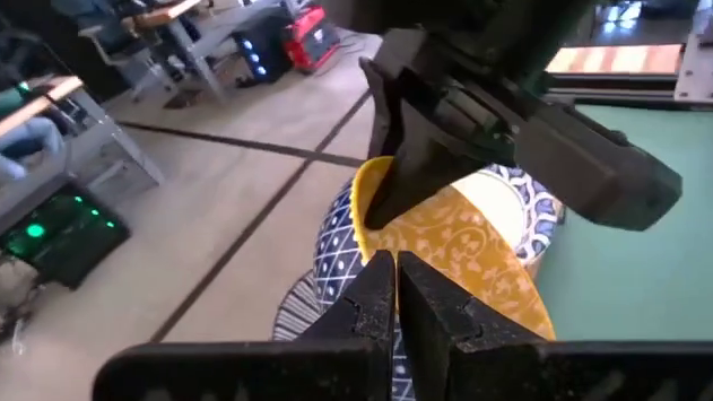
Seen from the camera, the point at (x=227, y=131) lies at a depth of 3.07 m.
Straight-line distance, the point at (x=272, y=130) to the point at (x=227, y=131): 0.52 m.
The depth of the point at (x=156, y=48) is 3.33 m.
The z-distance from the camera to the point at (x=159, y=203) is 2.57 m.
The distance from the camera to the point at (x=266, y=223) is 2.02 m.
